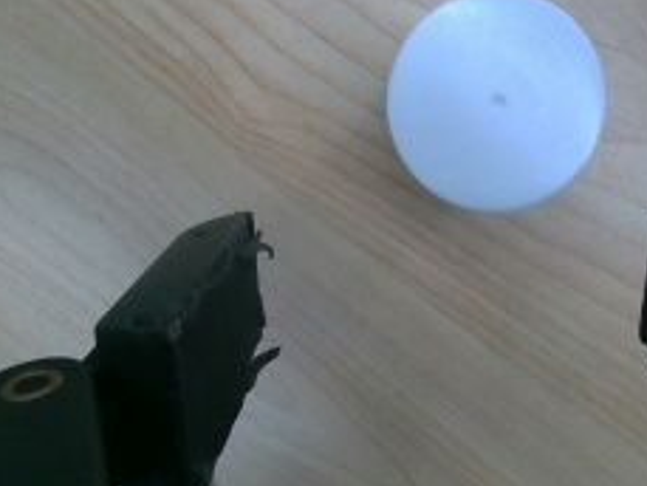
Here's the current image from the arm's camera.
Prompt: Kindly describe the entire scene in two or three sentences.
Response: A smooth, round white object with a small mark near its centre lies on a light wood-grain surface at the upper right. A black gripper finger with ragged, peeling edges extends from the lower left, beside a part fitted with a brass-coloured ring. A small portion of another black part is visible at the right edge.

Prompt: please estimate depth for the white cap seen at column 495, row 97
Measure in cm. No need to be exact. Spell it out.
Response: Eleven centimetres.

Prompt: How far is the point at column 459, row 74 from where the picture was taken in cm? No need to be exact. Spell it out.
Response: Eleven centimetres.

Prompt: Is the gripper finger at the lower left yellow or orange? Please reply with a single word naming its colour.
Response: Black.

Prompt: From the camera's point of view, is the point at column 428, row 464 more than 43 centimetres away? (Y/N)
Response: N.

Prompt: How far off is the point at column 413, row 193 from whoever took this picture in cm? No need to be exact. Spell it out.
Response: Sixteen centimetres.

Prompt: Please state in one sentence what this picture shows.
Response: The picture shows a round white object resting on a light wood-grain surface, with a worn black gripper finger at the lower left.

